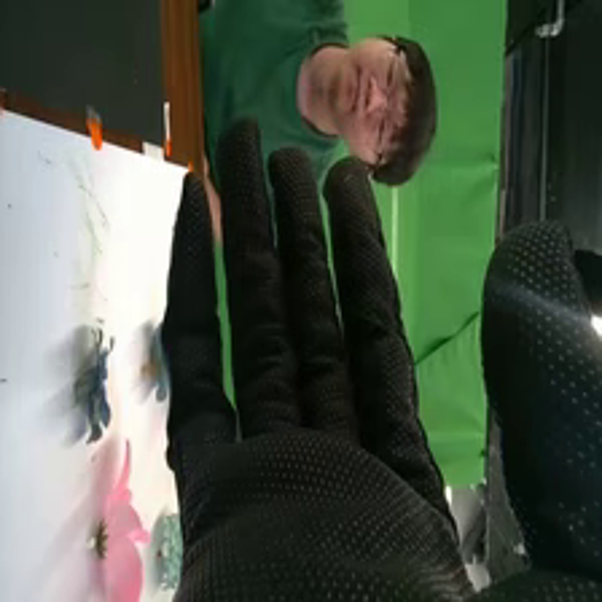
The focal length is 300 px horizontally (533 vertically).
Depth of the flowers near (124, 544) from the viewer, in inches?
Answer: 9.3
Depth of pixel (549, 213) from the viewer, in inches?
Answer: 94.0
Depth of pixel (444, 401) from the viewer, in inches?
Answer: 56.3
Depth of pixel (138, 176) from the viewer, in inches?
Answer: 11.9
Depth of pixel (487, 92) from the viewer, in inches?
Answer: 51.6
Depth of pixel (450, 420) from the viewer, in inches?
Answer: 56.4
